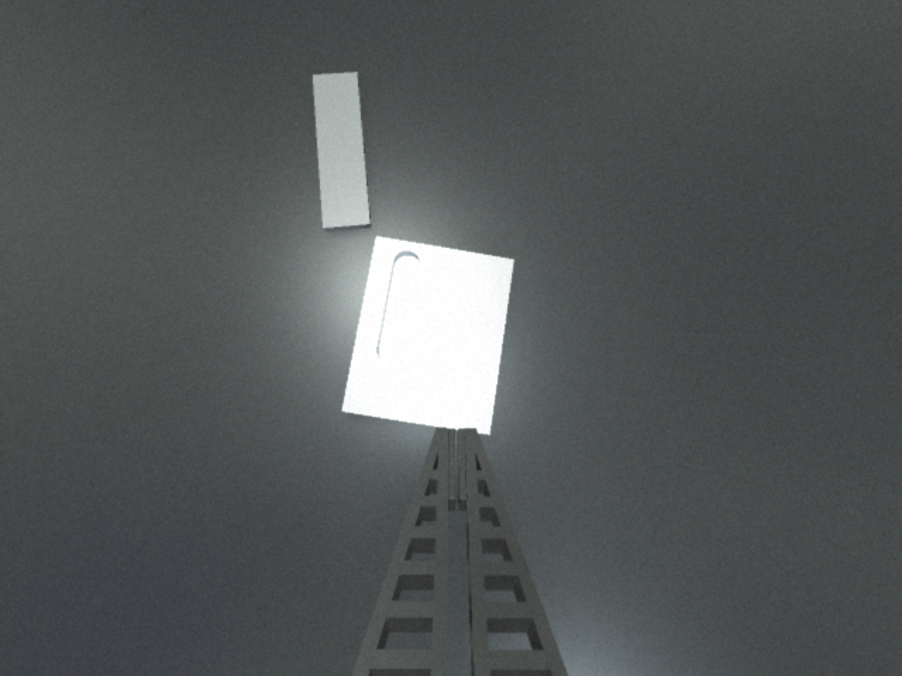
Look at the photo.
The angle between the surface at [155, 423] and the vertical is 90°.
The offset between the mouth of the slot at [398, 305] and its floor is 1.1cm.
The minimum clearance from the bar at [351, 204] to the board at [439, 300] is 1.6cm.
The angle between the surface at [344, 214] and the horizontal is 0°.
